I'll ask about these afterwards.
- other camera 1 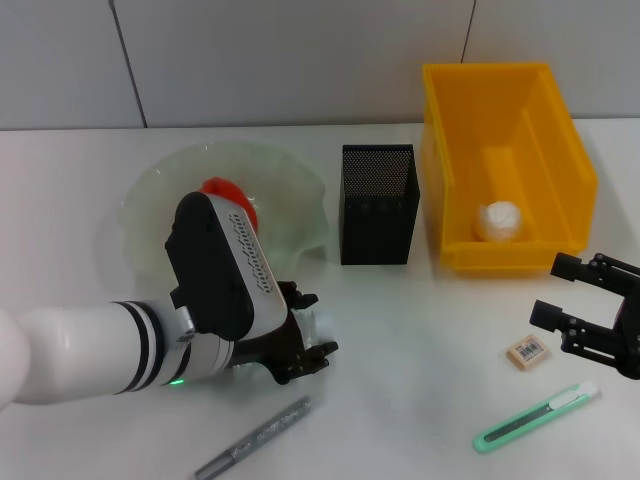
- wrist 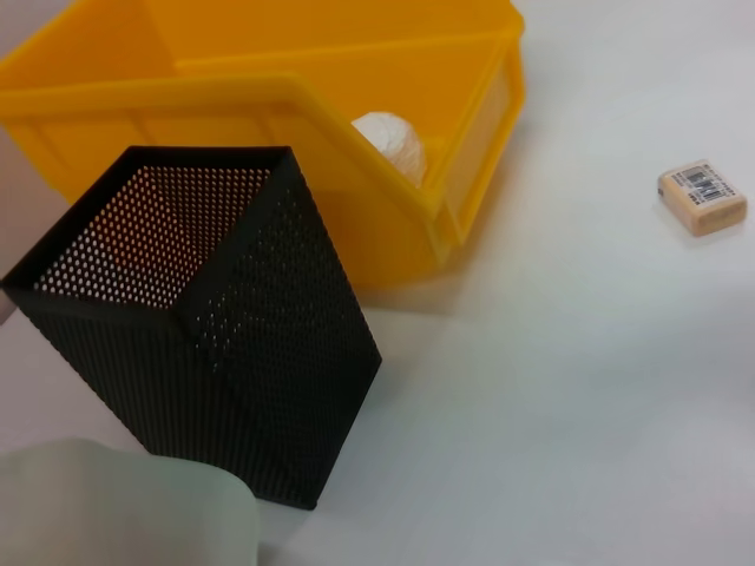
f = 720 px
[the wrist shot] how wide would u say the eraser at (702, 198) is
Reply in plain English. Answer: Somewhere near 3.4 cm.
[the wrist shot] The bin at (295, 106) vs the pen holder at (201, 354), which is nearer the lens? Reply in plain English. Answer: I'd say the pen holder.
